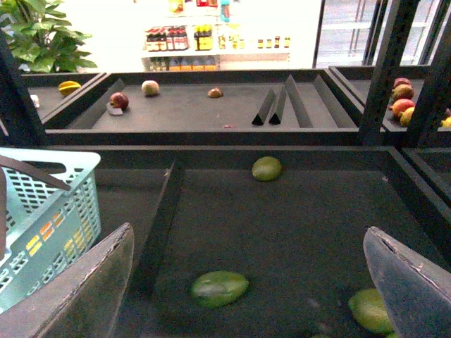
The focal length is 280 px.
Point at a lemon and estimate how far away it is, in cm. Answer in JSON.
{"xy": [266, 168], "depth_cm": 78.5}
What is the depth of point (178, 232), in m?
0.655
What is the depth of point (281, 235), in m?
0.633
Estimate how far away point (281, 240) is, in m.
0.620
